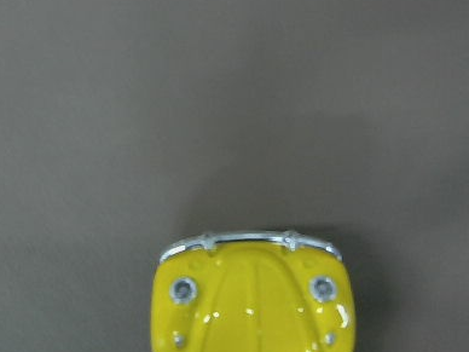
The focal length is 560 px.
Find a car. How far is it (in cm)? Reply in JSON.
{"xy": [254, 310], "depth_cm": 12.4}
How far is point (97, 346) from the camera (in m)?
0.167
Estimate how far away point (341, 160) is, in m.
0.158
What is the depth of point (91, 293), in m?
0.163
